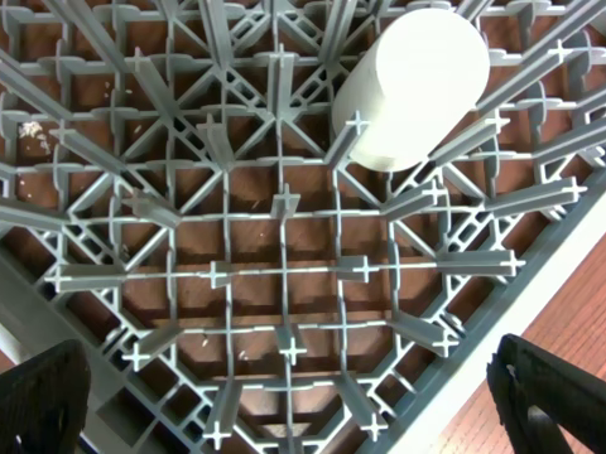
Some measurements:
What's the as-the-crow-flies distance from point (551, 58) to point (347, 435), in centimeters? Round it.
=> approximately 27 centimeters
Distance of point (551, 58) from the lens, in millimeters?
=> approximately 231 millimeters
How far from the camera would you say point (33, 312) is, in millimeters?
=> approximately 243 millimeters
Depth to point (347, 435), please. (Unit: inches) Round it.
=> approximately 11 inches
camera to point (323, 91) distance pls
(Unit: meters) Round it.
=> approximately 0.29 meters
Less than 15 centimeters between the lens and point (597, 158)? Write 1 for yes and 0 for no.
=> 0
